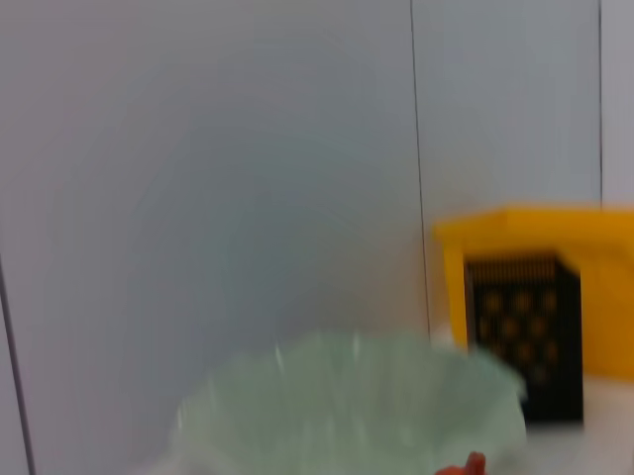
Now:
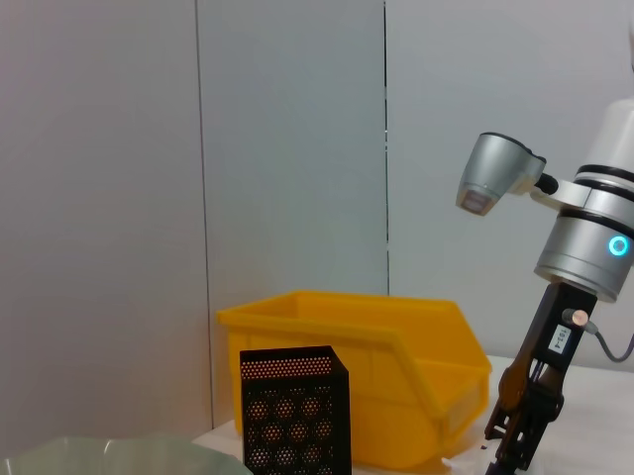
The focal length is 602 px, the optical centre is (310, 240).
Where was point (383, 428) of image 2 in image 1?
[611, 333]
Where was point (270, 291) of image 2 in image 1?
[479, 207]
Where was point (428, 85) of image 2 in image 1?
out of view
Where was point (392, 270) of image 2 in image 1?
[607, 186]
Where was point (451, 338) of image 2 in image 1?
out of view
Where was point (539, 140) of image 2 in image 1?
out of view
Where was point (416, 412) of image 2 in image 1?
out of view
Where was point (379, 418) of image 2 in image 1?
[607, 322]
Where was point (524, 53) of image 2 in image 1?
out of view
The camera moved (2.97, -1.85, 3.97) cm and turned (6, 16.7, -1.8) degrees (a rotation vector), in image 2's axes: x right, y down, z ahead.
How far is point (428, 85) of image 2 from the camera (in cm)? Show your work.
Same point in image 1: out of view, so can't triangulate
Estimated depth ≈ 86.8 cm
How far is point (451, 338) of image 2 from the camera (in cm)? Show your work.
Same point in image 1: out of view, so can't triangulate
Estimated depth ≈ 57.8 cm
